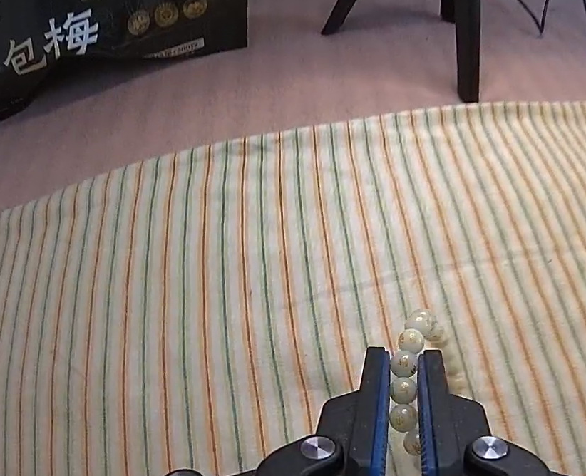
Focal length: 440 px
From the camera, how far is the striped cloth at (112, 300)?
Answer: 18.8cm
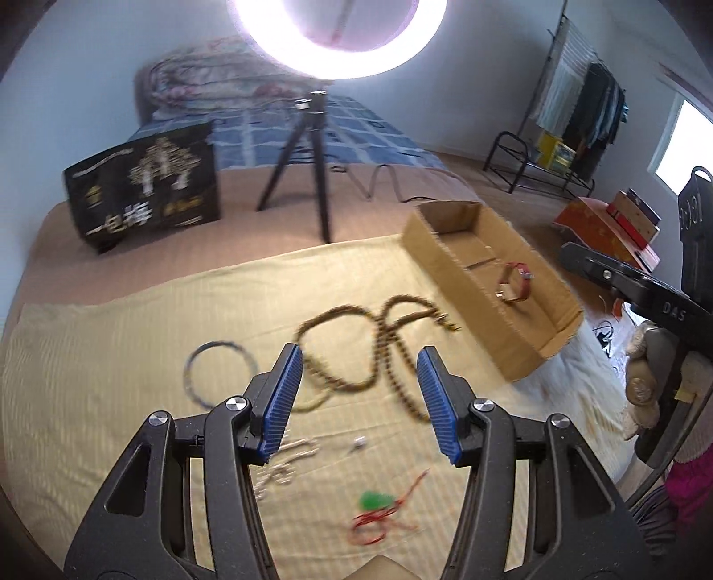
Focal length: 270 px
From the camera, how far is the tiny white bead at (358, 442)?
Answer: 20.4cm
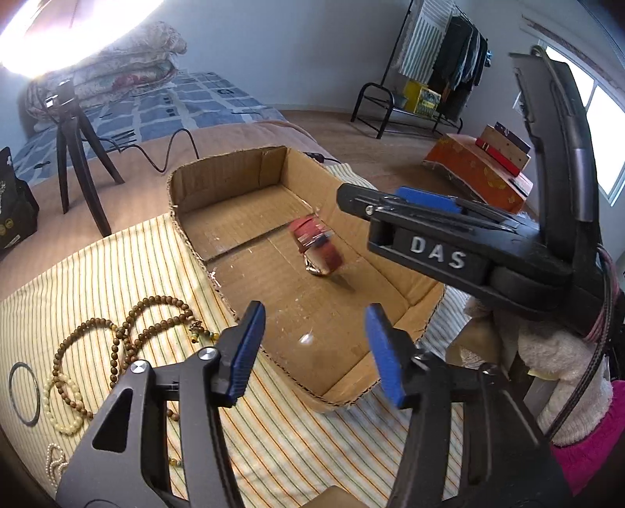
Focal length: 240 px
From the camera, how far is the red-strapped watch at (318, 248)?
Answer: 20.2cm
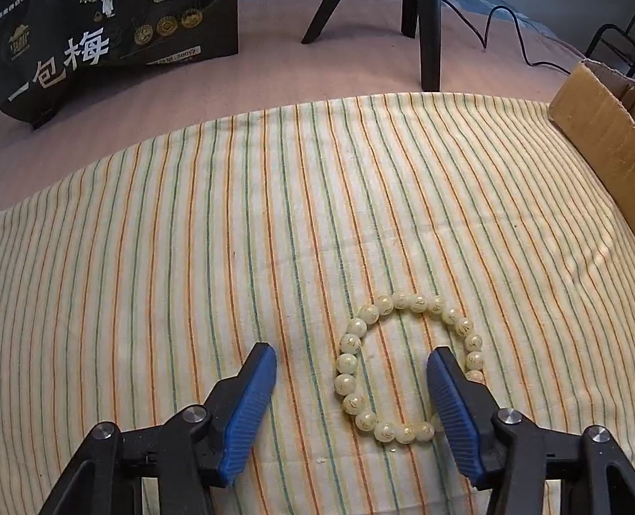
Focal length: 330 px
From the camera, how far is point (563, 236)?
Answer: 14.7cm
